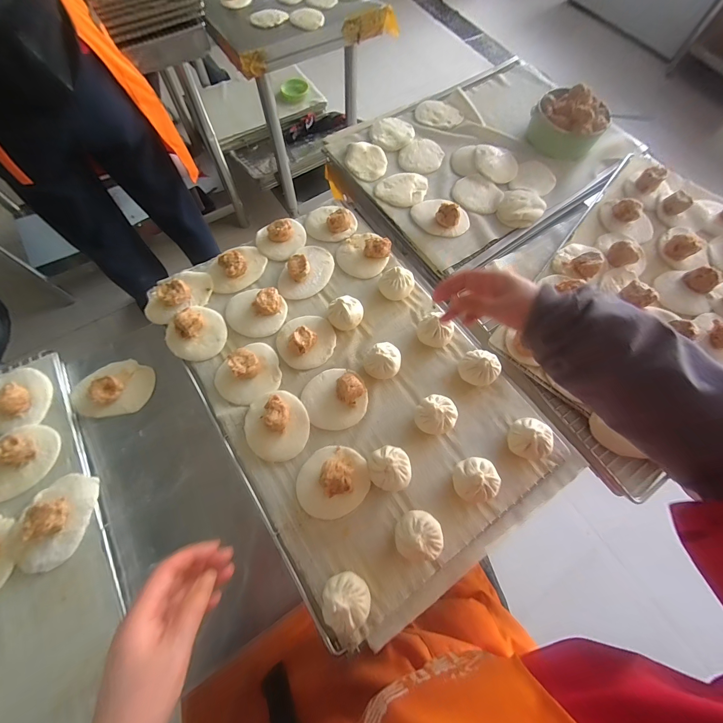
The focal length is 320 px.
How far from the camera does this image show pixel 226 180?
4.345 feet

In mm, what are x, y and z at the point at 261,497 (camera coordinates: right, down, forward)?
(-132, 179, 420)

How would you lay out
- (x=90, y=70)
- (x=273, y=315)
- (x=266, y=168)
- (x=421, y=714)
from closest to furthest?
(x=421, y=714), (x=273, y=315), (x=90, y=70), (x=266, y=168)

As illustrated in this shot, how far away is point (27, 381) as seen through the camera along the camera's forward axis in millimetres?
474

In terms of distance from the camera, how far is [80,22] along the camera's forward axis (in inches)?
23.42

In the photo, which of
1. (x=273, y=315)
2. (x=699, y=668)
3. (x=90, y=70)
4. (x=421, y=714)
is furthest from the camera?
(x=699, y=668)

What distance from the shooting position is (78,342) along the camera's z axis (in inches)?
55.12

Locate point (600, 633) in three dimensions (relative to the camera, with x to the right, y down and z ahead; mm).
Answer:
(828, 940, 1100)

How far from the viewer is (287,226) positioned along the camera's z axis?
1.816ft

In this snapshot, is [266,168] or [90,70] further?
[266,168]

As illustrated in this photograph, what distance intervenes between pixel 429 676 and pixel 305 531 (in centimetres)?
19.3

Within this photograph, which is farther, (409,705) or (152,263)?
(152,263)

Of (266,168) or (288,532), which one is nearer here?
(288,532)

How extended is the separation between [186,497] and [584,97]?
99.3cm

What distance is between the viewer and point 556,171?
66.1 cm

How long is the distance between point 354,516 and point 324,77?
243.0 centimetres

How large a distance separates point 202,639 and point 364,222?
668 mm

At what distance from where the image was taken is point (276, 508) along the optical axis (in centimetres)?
41.4

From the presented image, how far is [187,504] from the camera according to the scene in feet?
1.446

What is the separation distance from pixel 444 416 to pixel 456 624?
29.5 centimetres

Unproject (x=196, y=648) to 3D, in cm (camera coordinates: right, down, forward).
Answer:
(-18.3, 31.8, 35.2)

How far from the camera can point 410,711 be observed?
245mm

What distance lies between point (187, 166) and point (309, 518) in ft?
3.290
